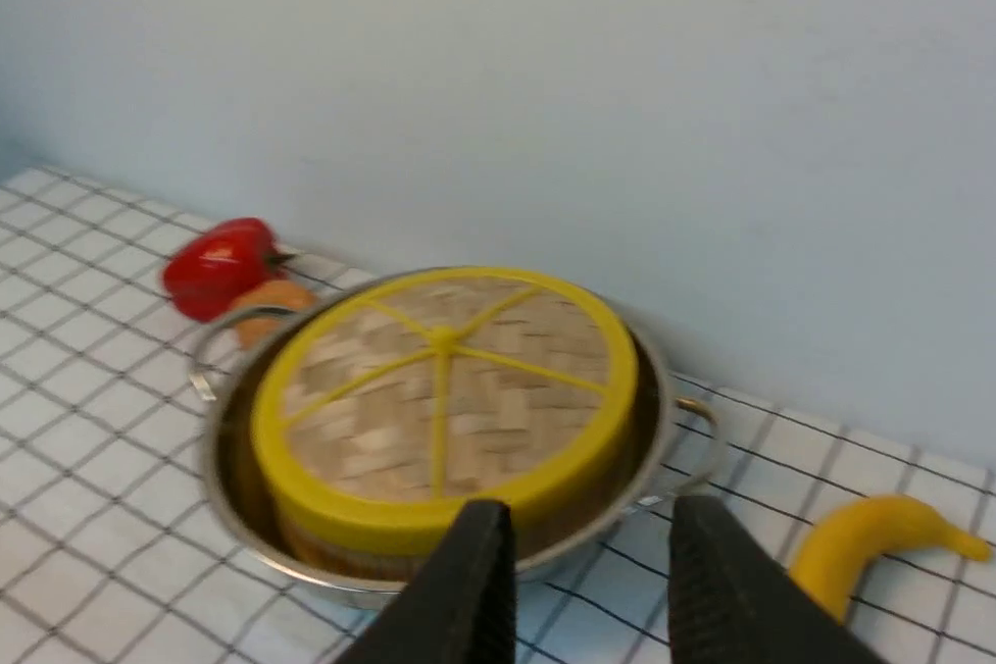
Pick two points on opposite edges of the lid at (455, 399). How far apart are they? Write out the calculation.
Real size ≈ 22.2 cm
Edges: (260, 465), (632, 341)
Apparent size = √((632 - 260)² + (465 - 341)²) = 392 px
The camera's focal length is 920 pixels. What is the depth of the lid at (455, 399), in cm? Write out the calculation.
Depth = focal length × real size / apparent size = 920 × 22.2 / 392 = 52.1 cm
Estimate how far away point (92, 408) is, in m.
0.66
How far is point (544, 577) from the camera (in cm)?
48.6
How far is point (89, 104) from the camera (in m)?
0.86
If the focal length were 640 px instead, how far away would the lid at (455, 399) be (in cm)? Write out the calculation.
Depth = focal length × real size / apparent size = 640 × 22.2 / 392 = 36.2 cm
